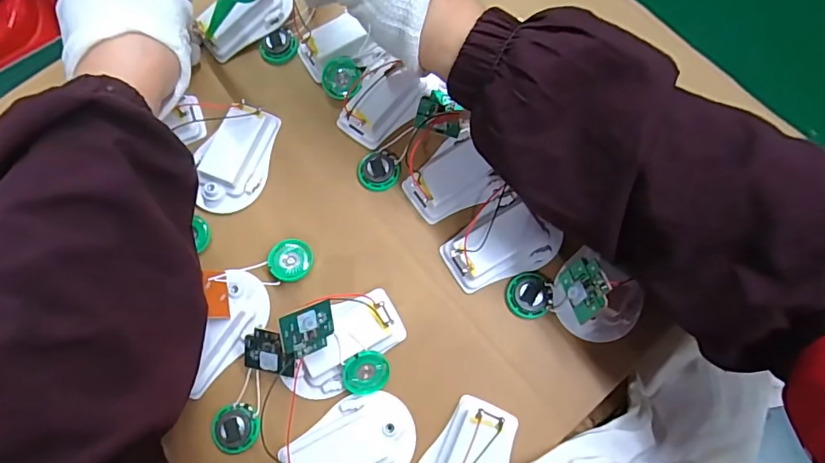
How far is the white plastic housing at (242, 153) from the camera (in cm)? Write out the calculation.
Opposite edges: (237, 105), (237, 212)
Physical size ≈ 7.3 cm
Size in pixels = 212 − 105 = 107 px
Focal length ≈ 490 px
Distance from the camera = focal length × physical size / size in pixels = 490 × 7.3 / 107 = 33.4 cm
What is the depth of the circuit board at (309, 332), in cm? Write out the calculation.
Opposite edges: (281, 341), (333, 321)
Physical size ≈ 3.1 cm
Size in pixels = √((333 − 281)² + (341 − 321)²) = 56 px
Distance from the camera = focal length × physical size / size in pixels = 490 × 3.1 / 56 = 27.1 cm
